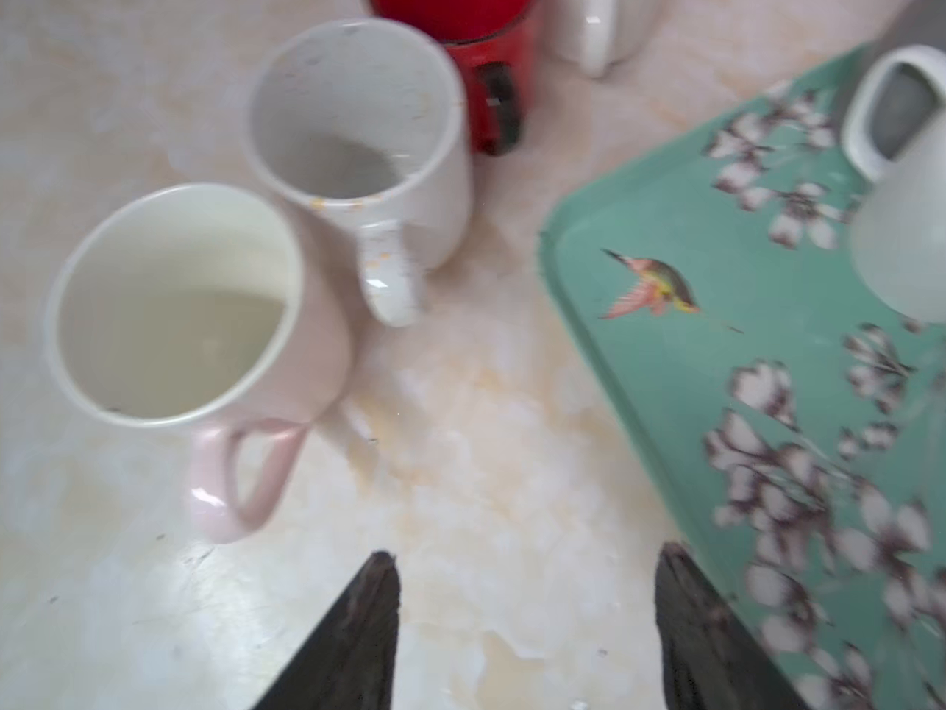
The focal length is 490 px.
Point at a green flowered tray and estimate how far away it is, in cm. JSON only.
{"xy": [905, 499], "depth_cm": 24.6}
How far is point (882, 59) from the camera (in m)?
0.262
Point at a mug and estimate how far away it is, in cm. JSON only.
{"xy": [355, 119], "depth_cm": 26.0}
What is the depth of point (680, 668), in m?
0.085
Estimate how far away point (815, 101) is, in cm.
33.2
